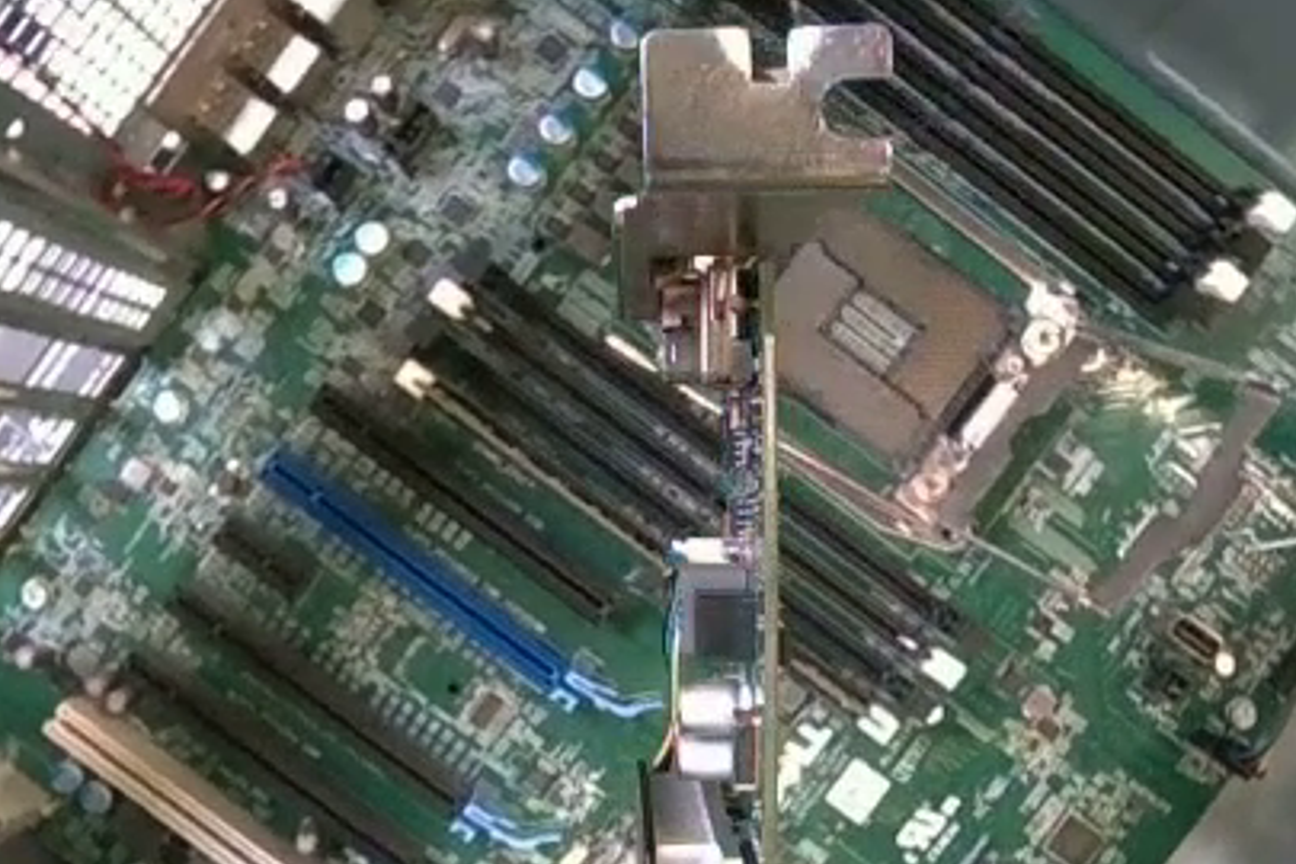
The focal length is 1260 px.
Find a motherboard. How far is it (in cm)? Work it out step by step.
Pixel: (315, 638)
Edge pixels: (219, 218), (1187, 830)
Size in the image = √((1187 − 219)² + (830 − 218)²) = 1145 px
Actual size ≈ 28.9 cm
Distance = focal length × actual size / size in the image = 1260 × 28.9 / 1145 = 31.8 cm
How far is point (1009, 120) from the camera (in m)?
0.31
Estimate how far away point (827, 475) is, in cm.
31.4
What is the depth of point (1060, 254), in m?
0.31
